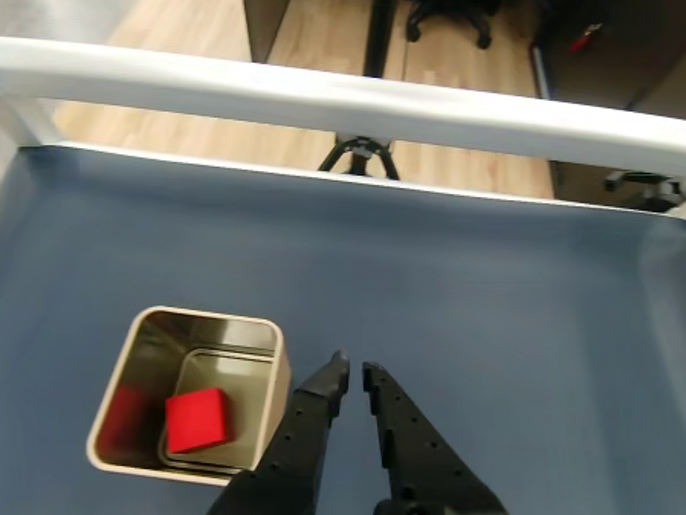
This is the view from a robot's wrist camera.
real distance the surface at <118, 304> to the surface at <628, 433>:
36.2 cm.
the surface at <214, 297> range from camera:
26.7 cm.
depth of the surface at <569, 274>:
30.8 cm.
